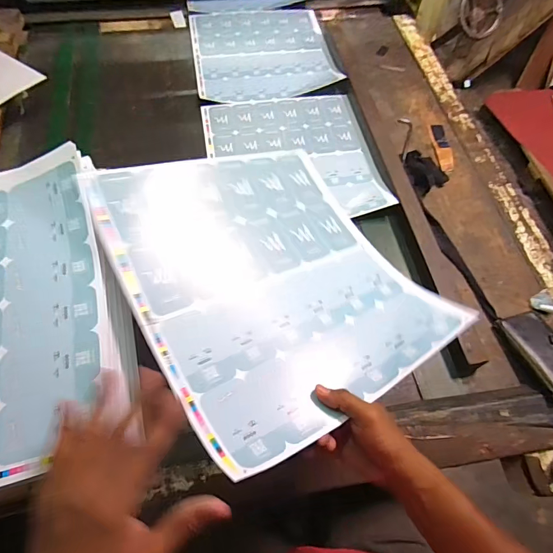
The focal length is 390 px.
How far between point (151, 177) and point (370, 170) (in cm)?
53.2

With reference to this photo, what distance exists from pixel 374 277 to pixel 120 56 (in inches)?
37.74

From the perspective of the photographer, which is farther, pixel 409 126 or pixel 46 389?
pixel 409 126

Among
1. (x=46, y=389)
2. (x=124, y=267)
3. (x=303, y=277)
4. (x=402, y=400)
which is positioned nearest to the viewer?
(x=46, y=389)

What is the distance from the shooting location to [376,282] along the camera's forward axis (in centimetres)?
56.3

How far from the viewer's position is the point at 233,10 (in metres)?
1.210

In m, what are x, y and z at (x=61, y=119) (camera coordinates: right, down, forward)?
(-0.504, -0.363, 0.946)

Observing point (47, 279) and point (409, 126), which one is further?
point (409, 126)

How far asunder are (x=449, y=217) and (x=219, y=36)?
2.604ft

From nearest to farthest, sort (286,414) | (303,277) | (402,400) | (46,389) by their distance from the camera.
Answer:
1. (46,389)
2. (286,414)
3. (303,277)
4. (402,400)

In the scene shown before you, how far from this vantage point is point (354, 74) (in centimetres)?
100.1

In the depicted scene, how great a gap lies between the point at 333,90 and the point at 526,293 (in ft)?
2.169

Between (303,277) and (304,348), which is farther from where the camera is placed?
(303,277)

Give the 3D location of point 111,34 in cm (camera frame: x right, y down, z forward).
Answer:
(-46.2, -67.0, 114.9)

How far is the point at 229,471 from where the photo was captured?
13.20 inches

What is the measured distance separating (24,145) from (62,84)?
0.222 m

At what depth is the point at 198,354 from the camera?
1.401 feet

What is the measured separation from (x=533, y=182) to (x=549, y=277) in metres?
1.463

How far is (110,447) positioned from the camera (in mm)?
284

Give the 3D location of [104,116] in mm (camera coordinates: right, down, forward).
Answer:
(-410, -376, 965)

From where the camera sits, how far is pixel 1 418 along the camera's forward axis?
34.6 centimetres

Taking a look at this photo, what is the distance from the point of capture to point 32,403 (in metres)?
0.350

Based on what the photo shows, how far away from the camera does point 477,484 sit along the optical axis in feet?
4.190
